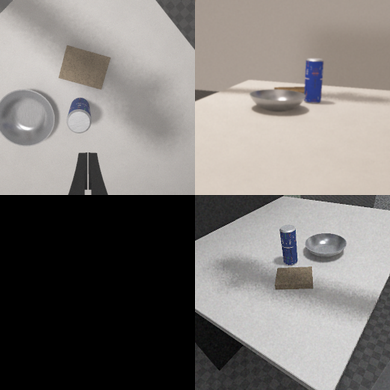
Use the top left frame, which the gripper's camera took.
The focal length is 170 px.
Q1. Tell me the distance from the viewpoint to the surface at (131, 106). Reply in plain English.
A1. The surface at (131, 106) lies at roughly 500 mm from the camera.

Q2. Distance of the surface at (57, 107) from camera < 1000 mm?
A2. yes

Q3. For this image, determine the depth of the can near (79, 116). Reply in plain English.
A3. The distance between the lens and the can near (79, 116) is 354 mm.

